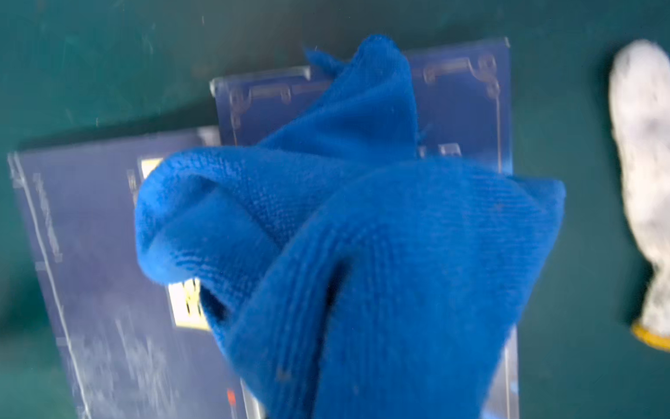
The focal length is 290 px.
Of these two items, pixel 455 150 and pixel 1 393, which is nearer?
pixel 455 150

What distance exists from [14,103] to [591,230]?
1.111ft

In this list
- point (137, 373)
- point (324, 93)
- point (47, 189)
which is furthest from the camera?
point (137, 373)

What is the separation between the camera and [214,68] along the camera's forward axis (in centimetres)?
15.1

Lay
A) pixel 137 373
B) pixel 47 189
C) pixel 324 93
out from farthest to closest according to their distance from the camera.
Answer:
1. pixel 137 373
2. pixel 47 189
3. pixel 324 93

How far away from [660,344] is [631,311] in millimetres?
19

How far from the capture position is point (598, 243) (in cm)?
18.1

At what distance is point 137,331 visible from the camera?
0.182m

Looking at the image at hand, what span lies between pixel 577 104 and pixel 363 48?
0.386 ft

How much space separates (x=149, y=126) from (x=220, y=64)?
0.176 ft

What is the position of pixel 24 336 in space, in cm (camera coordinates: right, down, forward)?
(-20.9, 8.0, 18.8)

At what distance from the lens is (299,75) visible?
5.84 inches

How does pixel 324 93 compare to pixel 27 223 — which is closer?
pixel 324 93

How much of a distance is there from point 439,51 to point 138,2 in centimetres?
16.1

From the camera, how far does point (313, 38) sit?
149 mm

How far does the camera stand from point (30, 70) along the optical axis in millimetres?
148

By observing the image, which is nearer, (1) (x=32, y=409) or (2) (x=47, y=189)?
(2) (x=47, y=189)

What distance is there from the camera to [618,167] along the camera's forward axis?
0.560 ft

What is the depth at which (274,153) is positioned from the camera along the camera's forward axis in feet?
0.306

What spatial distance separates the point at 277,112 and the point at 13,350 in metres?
0.237

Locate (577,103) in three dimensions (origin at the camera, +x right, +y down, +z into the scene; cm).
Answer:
(12.8, -5.3, 16.1)

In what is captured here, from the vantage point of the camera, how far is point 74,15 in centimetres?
14.2

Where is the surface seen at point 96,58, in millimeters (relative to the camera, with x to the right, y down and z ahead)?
(-133, -79, 147)
